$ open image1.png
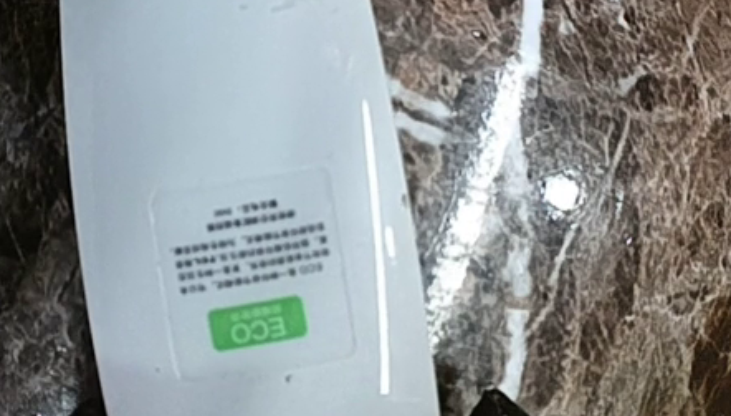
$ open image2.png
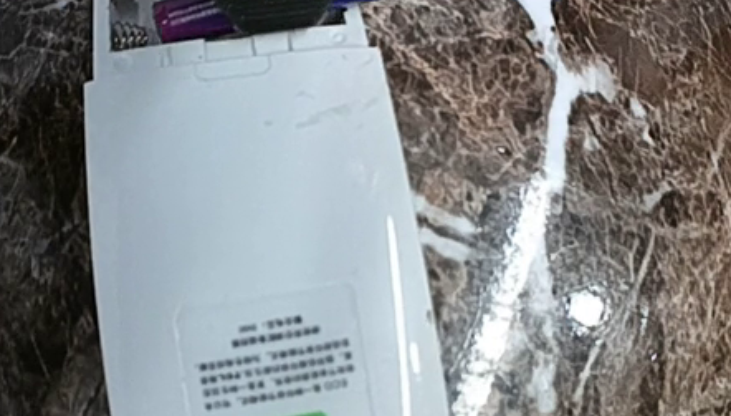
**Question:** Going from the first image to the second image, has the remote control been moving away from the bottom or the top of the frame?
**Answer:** The top

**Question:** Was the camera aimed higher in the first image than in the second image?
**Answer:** No

